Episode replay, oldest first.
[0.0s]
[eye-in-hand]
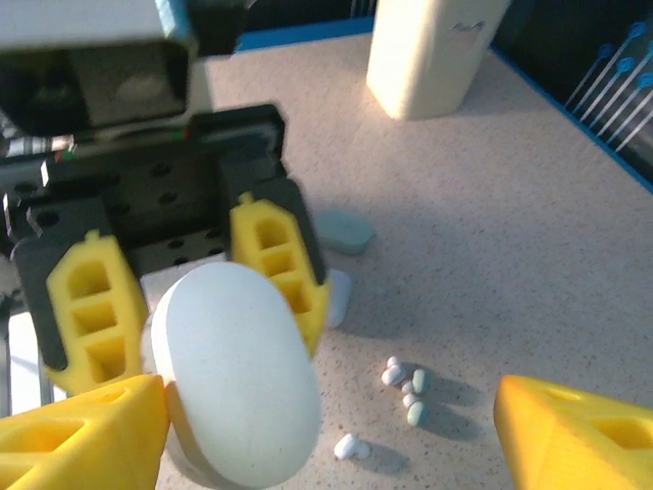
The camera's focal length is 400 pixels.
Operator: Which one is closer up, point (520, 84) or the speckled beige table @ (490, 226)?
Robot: the speckled beige table @ (490, 226)
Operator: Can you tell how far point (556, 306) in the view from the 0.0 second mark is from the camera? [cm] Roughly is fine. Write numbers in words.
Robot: forty-two centimetres
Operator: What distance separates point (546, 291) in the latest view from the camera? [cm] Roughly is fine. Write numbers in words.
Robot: forty-three centimetres
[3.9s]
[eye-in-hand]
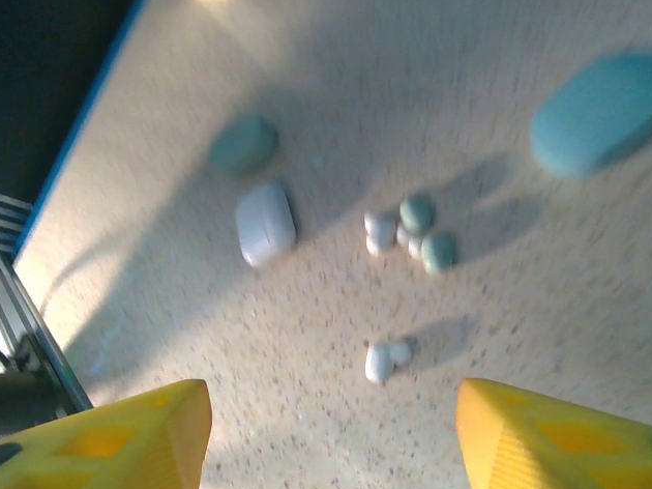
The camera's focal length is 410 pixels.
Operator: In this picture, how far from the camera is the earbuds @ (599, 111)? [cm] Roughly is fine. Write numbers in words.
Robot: eighteen centimetres
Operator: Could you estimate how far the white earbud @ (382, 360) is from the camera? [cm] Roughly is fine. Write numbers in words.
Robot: twenty-one centimetres
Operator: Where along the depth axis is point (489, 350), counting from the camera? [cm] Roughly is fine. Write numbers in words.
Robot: twenty centimetres
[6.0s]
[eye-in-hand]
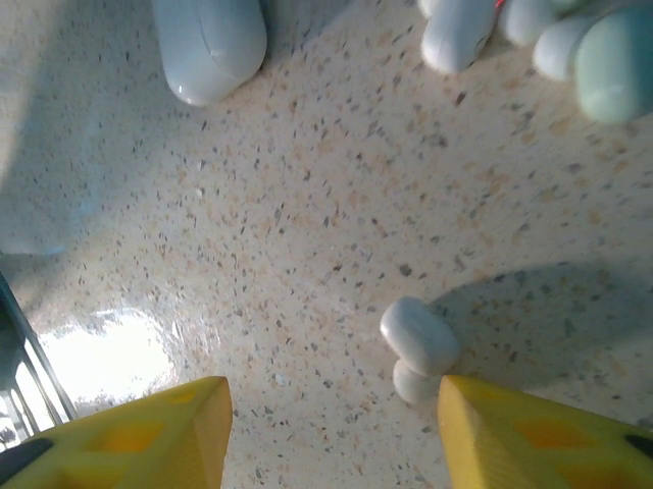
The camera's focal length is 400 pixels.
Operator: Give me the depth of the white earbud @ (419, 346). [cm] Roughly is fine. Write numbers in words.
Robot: ten centimetres
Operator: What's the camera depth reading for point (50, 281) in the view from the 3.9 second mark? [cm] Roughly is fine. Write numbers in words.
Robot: fifty centimetres
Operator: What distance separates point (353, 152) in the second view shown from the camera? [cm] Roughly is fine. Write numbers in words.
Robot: twenty-eight centimetres
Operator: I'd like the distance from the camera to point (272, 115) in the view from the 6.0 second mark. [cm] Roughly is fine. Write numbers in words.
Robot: fourteen centimetres
